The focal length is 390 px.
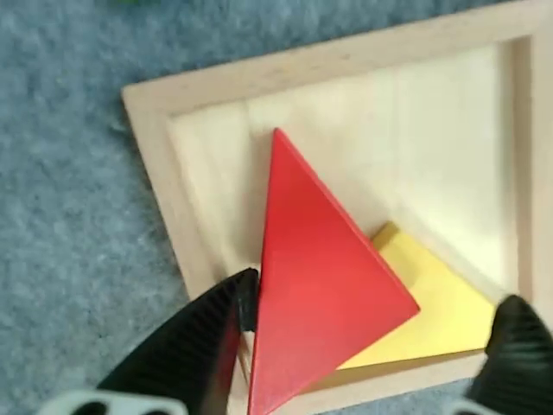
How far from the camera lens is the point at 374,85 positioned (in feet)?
0.374

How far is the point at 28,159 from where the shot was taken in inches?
4.41

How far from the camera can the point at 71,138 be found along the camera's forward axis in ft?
0.366

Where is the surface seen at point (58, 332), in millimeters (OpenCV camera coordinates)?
(-75, 41, 129)

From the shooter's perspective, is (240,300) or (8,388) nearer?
(240,300)

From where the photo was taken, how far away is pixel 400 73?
0.114 meters

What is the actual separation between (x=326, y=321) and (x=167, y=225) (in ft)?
0.177

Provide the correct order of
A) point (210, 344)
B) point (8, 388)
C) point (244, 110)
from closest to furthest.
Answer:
point (210, 344), point (244, 110), point (8, 388)

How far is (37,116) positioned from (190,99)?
0.044 meters

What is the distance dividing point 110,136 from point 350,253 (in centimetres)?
7.6

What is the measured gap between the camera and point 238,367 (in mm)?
133

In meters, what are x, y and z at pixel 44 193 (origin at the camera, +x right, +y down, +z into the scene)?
(-0.071, -0.004, 0.115)

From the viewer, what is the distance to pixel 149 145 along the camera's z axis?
10.7 centimetres

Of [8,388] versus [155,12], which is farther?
[8,388]

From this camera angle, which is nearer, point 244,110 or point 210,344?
point 210,344

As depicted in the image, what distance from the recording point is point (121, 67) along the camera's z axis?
0.353ft

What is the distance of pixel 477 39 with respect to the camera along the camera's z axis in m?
0.108

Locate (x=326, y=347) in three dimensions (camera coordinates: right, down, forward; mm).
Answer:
(12, 41, 114)

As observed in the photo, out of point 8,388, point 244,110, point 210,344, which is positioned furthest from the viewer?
point 8,388

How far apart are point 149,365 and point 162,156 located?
0.178 ft

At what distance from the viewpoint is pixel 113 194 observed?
0.386 feet

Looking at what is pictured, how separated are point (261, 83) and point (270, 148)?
0.065 ft

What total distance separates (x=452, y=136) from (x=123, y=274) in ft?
0.370
